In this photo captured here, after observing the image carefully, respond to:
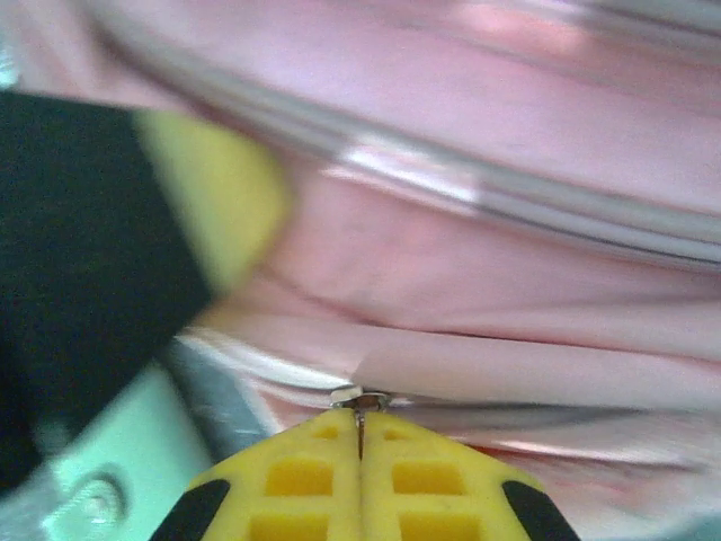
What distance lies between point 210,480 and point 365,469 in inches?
0.91

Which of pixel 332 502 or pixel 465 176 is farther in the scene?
pixel 465 176

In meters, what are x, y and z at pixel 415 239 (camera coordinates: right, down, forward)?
(0.012, -0.007, 0.107)

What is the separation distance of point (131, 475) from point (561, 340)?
0.568 ft

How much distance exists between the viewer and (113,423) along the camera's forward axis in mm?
184

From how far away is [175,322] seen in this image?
77mm

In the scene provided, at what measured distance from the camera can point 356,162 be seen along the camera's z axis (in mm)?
104

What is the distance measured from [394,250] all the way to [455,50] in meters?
0.047

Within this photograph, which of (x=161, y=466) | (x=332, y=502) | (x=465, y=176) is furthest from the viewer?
(x=161, y=466)

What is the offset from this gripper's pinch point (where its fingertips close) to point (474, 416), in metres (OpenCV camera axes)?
(0.028, 0.003, 0.020)

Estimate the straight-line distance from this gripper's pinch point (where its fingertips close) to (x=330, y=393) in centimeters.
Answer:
2.1

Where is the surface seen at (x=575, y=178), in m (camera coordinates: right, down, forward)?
(0.046, -0.019, 0.095)

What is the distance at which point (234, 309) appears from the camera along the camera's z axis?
0.111 meters

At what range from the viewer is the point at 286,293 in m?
0.109

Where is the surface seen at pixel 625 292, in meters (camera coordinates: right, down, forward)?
(0.061, 0.006, 0.102)

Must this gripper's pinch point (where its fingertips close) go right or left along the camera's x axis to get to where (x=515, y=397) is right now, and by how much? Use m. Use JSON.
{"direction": "right", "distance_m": 0.037}

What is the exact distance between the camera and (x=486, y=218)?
10.1 cm

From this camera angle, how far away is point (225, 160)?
0.089 meters

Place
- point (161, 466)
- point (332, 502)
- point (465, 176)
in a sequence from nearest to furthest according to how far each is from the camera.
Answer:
point (332, 502) → point (465, 176) → point (161, 466)

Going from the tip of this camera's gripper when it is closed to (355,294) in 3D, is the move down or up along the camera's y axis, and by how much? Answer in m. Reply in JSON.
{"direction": "up", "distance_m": 0.028}

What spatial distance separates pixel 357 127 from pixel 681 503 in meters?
0.131

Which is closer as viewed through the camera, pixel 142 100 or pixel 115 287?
pixel 115 287

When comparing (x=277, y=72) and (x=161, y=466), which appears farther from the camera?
(x=161, y=466)

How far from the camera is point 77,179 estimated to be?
0.226ft

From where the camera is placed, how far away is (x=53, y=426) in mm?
66

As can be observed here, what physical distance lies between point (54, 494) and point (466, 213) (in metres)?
0.214

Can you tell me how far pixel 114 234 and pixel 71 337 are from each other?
0.057ft
